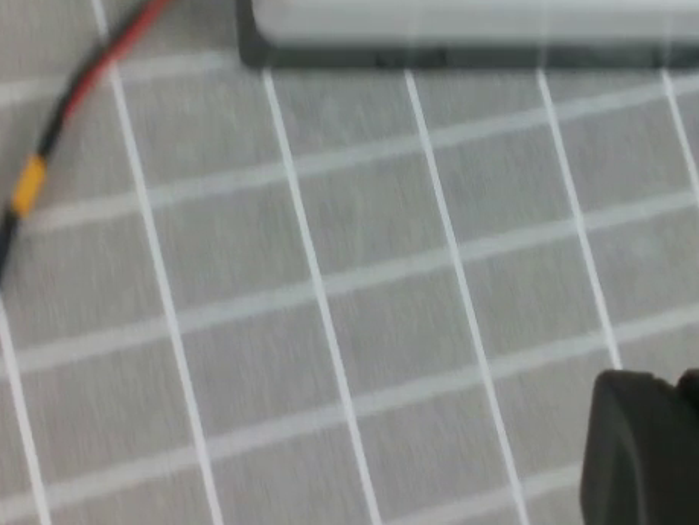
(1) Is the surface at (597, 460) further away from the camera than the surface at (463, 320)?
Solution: no
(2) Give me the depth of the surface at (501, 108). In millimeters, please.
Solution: 319
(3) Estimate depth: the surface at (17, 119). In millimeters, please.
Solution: 279
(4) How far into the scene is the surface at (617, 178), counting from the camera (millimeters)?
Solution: 327
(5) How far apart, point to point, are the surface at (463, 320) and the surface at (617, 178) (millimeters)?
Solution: 76
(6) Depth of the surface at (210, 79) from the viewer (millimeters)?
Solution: 295
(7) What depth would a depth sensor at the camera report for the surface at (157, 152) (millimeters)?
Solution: 288
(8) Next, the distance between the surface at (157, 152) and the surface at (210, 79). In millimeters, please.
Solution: 30
